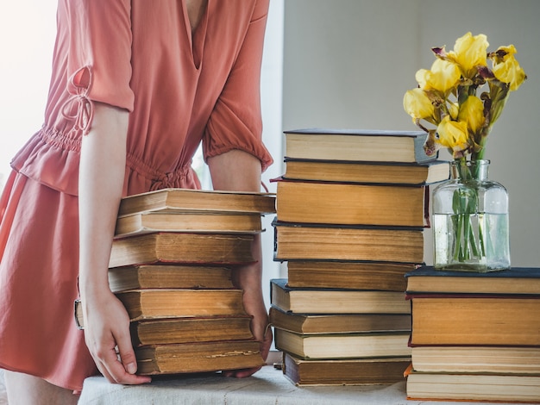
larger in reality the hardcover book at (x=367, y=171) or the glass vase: the hardcover book
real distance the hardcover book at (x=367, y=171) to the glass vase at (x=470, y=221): 0.15 metres
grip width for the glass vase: 0.09 metres
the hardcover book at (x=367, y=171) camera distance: 1.27 metres
